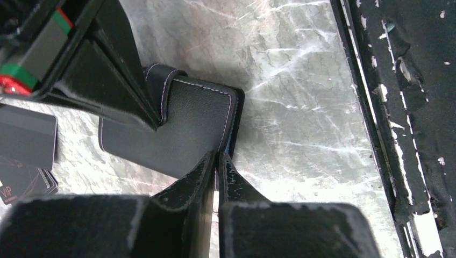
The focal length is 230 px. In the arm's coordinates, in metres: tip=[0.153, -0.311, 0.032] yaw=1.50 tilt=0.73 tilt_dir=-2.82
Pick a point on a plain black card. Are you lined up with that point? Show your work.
Plain black card: pixel (27, 126)
Spot straight below the gripper: (228, 148)
Error right in the picture ≈ -0.206 m
Error up in the picture ≈ 0.000 m
Picture right, in the arm's axes = (cos(yaw), sin(yaw)) = (cos(1.50), sin(1.50)) = (0.071, 0.997)
Picture up, in the arm's axes = (-sin(yaw), cos(yaw)) = (-0.997, 0.071)
Move = error right × picture right + error up × picture up = -0.206 × (0.071, 0.997) + 0.000 × (-0.997, 0.071) = (-0.015, -0.205) m
New position = tip + move = (0.153, -0.311) + (-0.015, -0.205) = (0.138, -0.516) m
Distance to move = √((-0.015)² + (-0.205)²) = 0.206 m
Lined up (within 0.02 m)? 0.206 ≥ 0.02, so no
